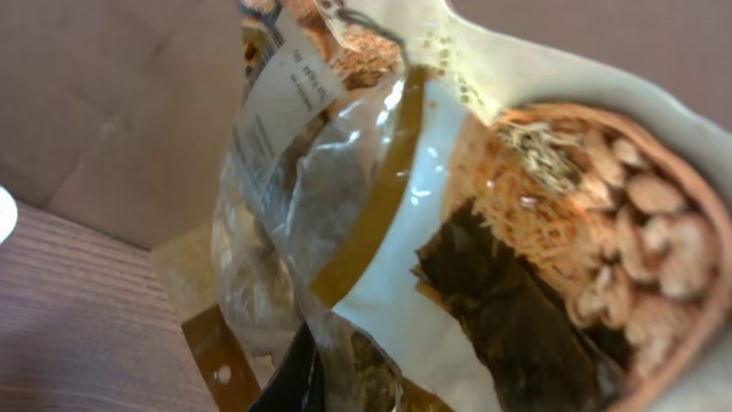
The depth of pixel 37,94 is 24.9cm.
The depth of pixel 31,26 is 21.9cm.
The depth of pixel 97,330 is 29.3cm.
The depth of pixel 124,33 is 22.6cm.
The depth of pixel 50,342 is 26.7cm.
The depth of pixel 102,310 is 30.2cm.
